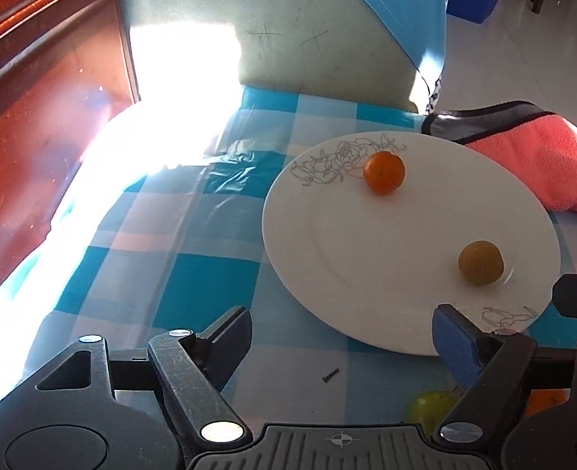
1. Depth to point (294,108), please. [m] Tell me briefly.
The distance from the camera to point (294,108) is 0.370 m.
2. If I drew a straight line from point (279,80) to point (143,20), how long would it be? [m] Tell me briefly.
A string stretched from point (279,80) to point (143,20) would measure 0.156 m.
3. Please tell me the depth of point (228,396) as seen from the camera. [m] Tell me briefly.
The z-distance from the camera to point (228,396) is 0.200 m.
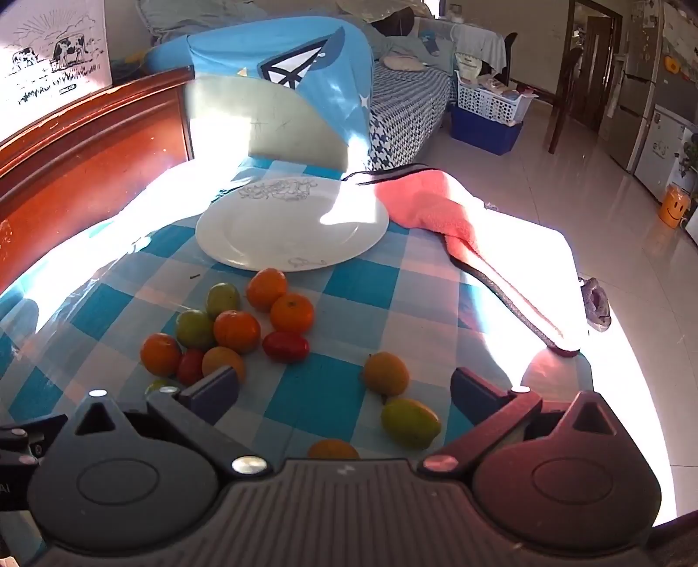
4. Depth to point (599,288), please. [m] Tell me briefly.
The distance from the camera to point (599,288) is 0.652 m.
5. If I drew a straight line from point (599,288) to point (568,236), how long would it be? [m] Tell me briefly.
A string stretched from point (599,288) to point (568,236) would measure 0.476 m.
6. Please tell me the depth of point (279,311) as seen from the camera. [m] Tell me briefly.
The z-distance from the camera to point (279,311) is 0.224 m.
